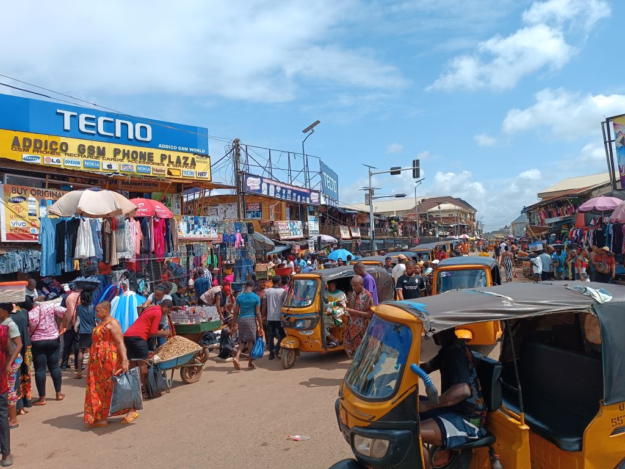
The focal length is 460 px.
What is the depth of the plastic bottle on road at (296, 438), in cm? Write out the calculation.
Edges: (286, 438), (310, 438)
True span: about 26.5 cm
Apparent span = 310 - 286 = 24 px
Depth = focal length * true span / apparent span = 460 * 26.5 / 24 = 507.9 cm
